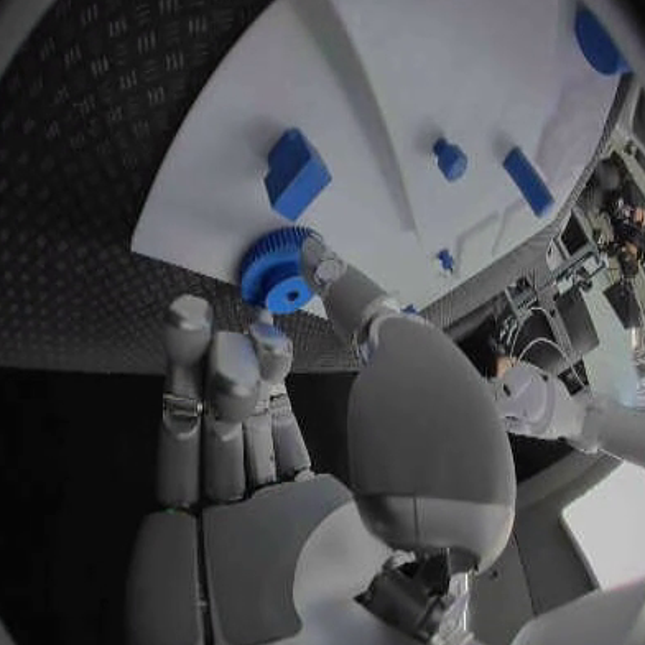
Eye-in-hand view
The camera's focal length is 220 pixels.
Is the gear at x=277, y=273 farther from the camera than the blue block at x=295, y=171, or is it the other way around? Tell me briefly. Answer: The gear is the farther one.
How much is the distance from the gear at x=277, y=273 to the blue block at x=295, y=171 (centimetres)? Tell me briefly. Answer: Somewhere around 5.8 centimeters.
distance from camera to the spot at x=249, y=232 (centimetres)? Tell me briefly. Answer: About 11.4 centimeters.
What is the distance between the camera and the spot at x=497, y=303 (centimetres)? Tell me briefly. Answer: Approximately 113.6 centimeters.
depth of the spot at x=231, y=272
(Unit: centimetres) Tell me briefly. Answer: It's roughly 13.2 centimeters from the lens.
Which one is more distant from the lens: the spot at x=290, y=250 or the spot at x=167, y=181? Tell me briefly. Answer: That would be the spot at x=290, y=250.
